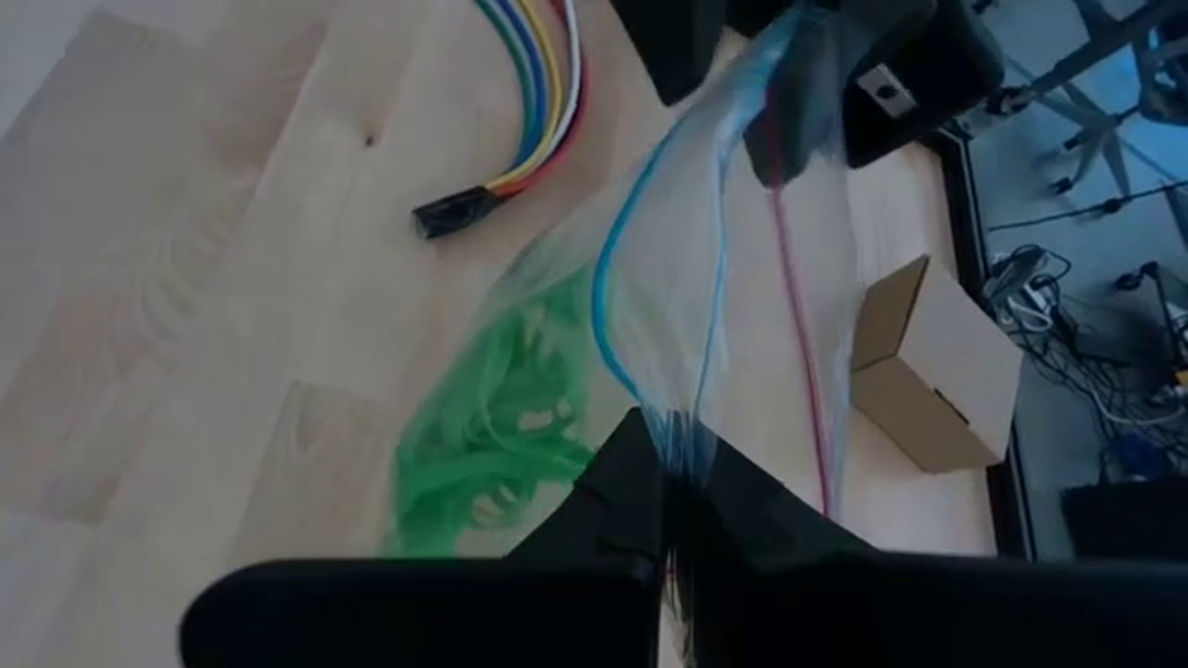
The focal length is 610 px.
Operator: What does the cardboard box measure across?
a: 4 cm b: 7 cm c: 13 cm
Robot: c
